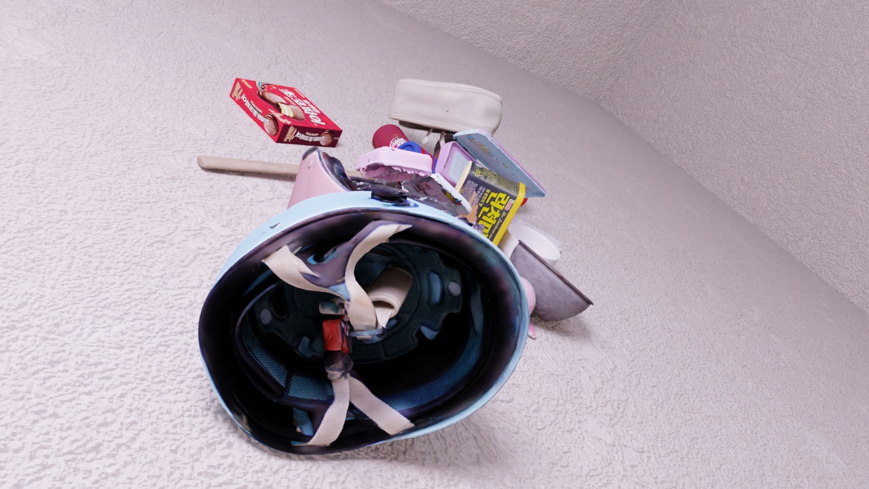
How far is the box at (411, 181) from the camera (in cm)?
88.4
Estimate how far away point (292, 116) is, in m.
1.079
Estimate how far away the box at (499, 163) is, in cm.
110.6
